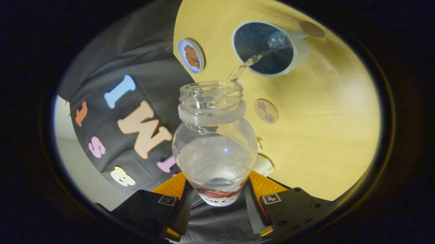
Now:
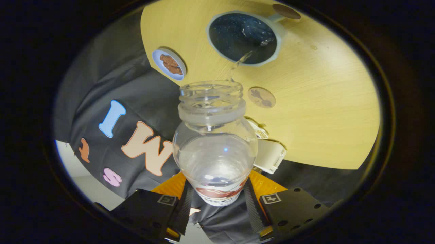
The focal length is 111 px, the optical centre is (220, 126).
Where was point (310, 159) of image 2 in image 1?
[293, 184]
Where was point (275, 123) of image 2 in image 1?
[271, 139]
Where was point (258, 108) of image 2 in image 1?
[260, 121]
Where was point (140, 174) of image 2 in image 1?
[125, 152]
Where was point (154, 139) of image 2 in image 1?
[152, 121]
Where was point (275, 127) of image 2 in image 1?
[270, 144]
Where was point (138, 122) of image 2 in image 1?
[143, 102]
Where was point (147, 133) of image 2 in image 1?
[147, 114]
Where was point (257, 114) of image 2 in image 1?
[257, 126]
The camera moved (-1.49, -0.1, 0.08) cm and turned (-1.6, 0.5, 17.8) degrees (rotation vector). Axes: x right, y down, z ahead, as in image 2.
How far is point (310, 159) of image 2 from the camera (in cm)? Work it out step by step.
In image 1: (293, 184)
Lens distortion: too large to triangulate
Estimated depth ~ 43.2 cm
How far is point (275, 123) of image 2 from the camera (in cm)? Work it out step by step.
In image 1: (271, 139)
Lens distortion: too large to triangulate
Estimated depth ~ 39.1 cm
